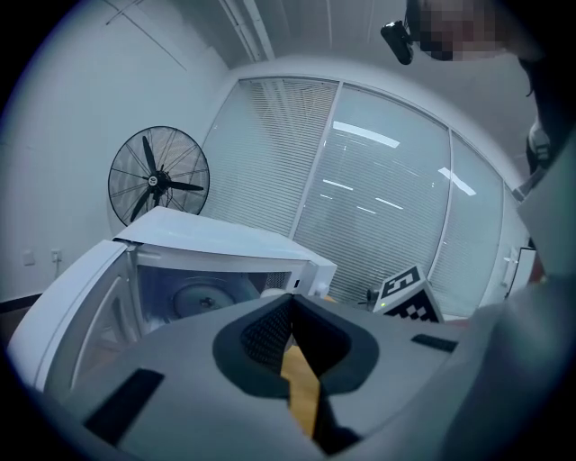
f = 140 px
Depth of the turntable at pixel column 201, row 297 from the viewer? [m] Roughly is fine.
0.32

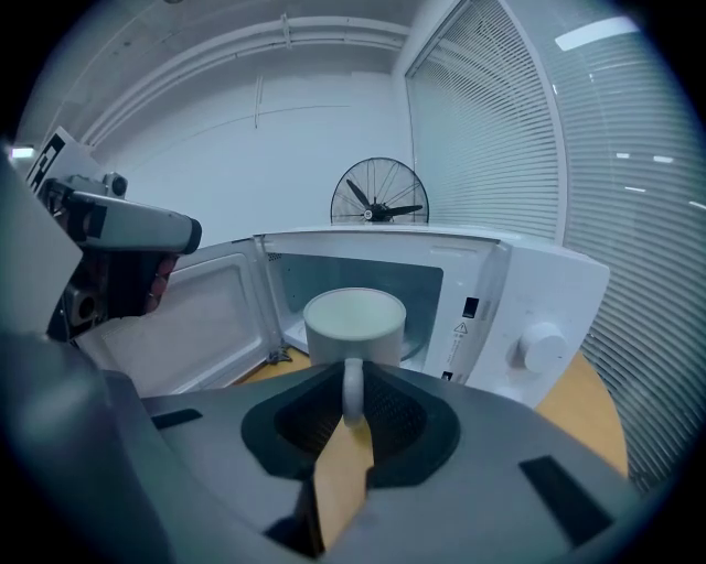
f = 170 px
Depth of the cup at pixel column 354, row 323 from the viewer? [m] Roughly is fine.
0.11

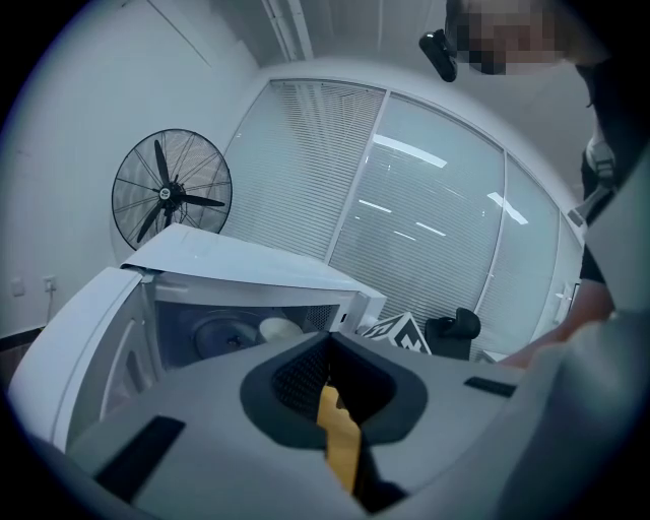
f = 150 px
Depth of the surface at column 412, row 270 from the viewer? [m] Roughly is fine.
0.84

